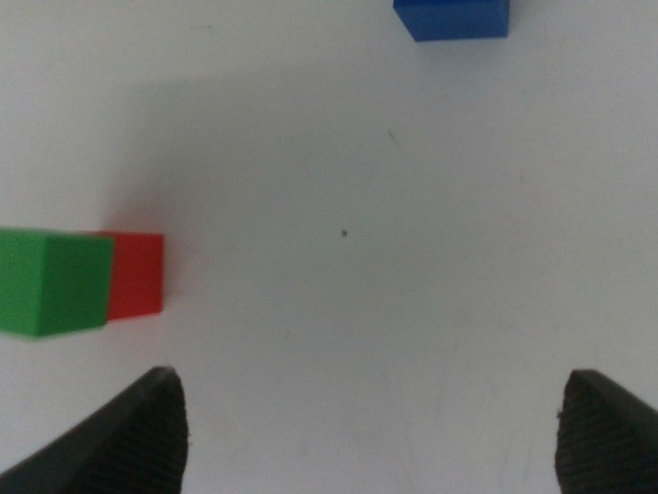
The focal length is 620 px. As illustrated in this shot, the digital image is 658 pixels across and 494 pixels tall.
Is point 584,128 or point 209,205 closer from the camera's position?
point 584,128

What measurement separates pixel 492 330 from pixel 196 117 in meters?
0.214

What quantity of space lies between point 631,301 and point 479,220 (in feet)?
0.269

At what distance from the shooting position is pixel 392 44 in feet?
1.111

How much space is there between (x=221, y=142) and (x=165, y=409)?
0.285 meters

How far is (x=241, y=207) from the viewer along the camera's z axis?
0.370m

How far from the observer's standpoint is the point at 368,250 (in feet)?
1.126

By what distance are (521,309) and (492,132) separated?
0.092m

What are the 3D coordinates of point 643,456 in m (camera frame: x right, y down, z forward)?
(0.045, 0.030, 0.089)

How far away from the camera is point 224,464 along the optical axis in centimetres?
37.6

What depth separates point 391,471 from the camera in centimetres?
34.1

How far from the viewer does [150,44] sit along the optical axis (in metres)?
0.390

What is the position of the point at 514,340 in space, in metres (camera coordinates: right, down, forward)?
(0.095, 0.048, 0.317)

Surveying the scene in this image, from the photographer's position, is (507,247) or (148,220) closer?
(507,247)

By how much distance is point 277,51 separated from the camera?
0.362m

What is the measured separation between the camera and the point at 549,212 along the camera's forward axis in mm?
311

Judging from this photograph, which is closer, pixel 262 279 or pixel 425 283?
pixel 425 283

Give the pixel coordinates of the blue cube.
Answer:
[451,18]
